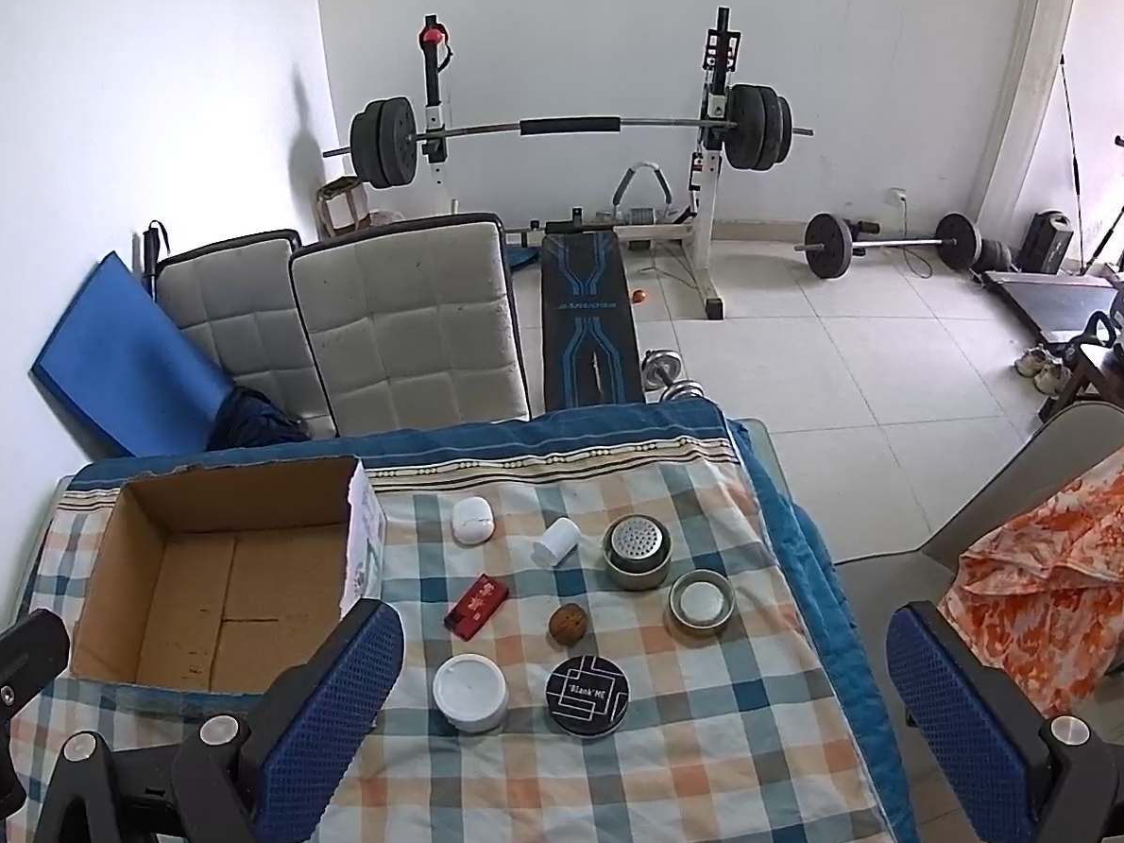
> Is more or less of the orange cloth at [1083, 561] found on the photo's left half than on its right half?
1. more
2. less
2. less
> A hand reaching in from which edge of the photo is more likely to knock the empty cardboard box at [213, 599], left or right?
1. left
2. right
1. left
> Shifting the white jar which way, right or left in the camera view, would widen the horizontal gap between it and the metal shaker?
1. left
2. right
1. left
